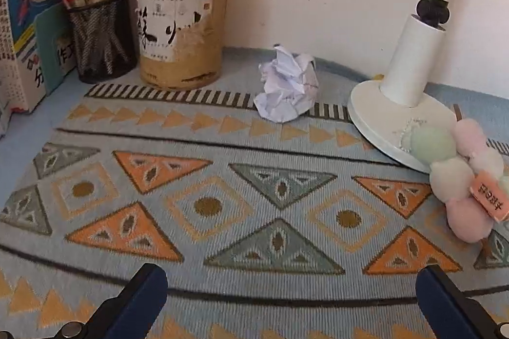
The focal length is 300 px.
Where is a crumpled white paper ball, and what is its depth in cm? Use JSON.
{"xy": [286, 83], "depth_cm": 25.7}
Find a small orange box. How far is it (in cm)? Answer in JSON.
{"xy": [491, 194], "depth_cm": 19.5}
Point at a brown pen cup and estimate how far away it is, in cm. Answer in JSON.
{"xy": [182, 30], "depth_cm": 24.3}
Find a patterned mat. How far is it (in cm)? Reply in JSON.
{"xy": [243, 206], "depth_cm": 20.5}
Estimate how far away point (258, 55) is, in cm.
35.3
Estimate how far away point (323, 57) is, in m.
0.361
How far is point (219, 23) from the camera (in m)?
0.266
